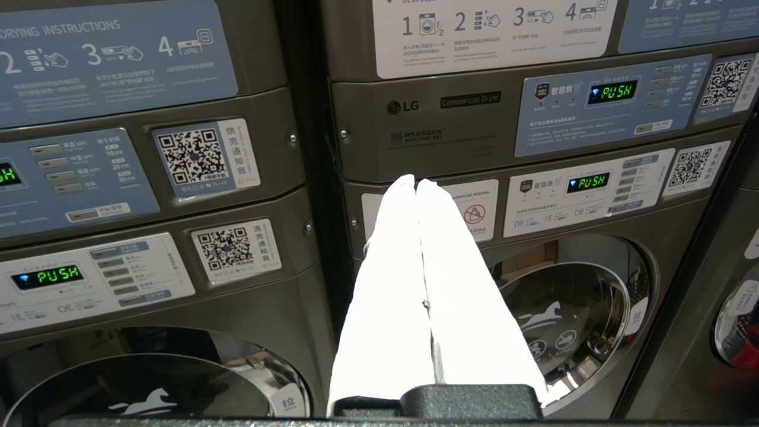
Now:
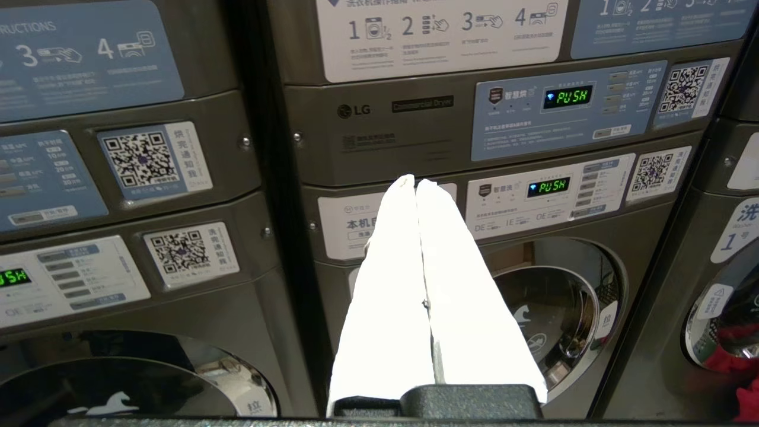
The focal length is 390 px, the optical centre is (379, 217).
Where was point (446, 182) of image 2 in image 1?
[489, 178]
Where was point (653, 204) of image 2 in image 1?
[689, 199]
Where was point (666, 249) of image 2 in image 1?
[698, 245]
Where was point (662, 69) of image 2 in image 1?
[707, 63]
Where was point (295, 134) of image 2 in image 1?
[342, 130]
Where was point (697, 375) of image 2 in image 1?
[723, 372]
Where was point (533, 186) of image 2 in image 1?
[573, 182]
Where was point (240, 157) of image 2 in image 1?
[286, 154]
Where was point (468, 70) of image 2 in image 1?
[516, 66]
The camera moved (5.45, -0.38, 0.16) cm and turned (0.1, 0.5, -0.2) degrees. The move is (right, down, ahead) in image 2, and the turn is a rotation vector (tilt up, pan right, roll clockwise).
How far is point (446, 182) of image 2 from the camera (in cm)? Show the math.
Same point in image 1: (489, 178)
Lens distortion: small
With the camera's turn undone = (489, 178) rotated by (-0.1, -0.5, 0.2) degrees = (485, 179)
Disparity in x = 485 - 446 = 39 px
Pixels from centre = 485 - 379 = 106 px
Depth = (focal length × move right - pixels from centre × move ahead) / disparity = (390 × 5.45 - 106 × 0.16) / 39 = (2125.5 - 16.96) / 39 = 2108.54 / 39 = 54.1 cm
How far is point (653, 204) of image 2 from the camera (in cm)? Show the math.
Same point in image 1: (689, 199)
Lens distortion: small
With the camera's turn undone = (689, 199) rotated by (-0.1, -0.5, 0.2) degrees = (684, 201)
Disparity in x = 684 - 653 = 31 px
Pixels from centre = 684 - 379 = 305 px
Depth = (focal length × move right - pixels from centre × move ahead) / disparity = (390 × 5.45 - 305 × 0.16) / 31 = (2125.5 - 48.8) / 31 = 2076.7 / 31 = 67.0 cm
